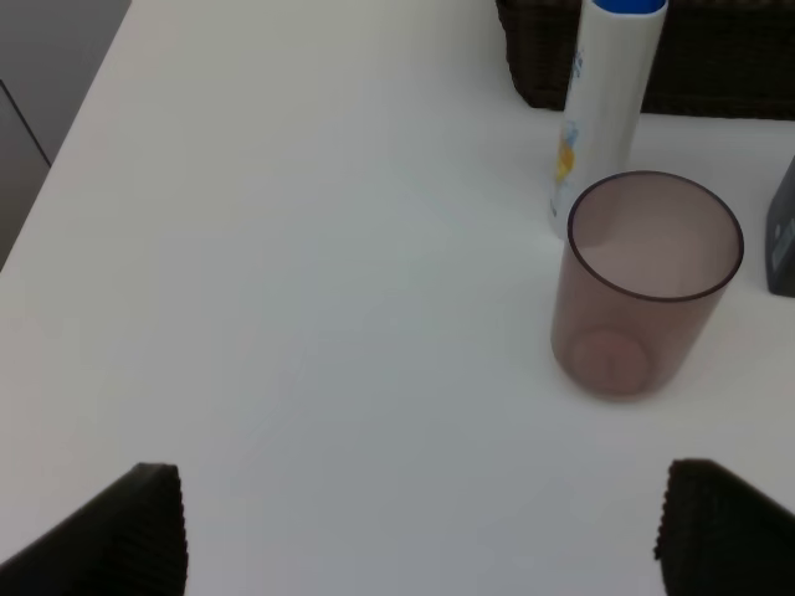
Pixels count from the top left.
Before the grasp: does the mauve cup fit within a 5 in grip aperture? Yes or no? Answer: yes
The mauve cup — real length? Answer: 4.2 in
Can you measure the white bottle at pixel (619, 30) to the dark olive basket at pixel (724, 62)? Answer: 5.7 in
